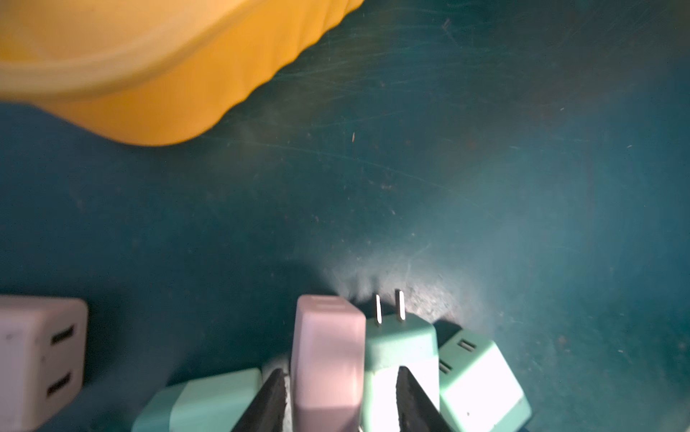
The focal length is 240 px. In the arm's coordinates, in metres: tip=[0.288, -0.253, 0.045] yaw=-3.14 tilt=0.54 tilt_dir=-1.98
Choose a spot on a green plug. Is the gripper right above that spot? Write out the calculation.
Green plug: pixel (401, 340)
Going straight down, the gripper lands at: (341, 365)
Offset right in the image: about 0.029 m
Offset up in the image: about 0.004 m
Image right, in the arm's axes = (cos(yaw), sin(yaw)) = (cos(-3.14), sin(-3.14)) = (-1.000, -0.002)
Image up, in the arm's axes = (-sin(yaw), cos(yaw)) = (0.002, -1.000)
Move = offset right * image right + offset up * image up = 0.029 * (-1.000, -0.002) + 0.004 * (0.002, -1.000) = (-0.029, -0.004) m
Target = tip + move = (0.288, -0.253) + (-0.029, -0.004) = (0.259, -0.257) m
Distance to move = sqrt((-0.029)^2 + (-0.004)^2) = 0.029 m
Lined up (within 0.02 m)? 0.029 >= 0.02, so no
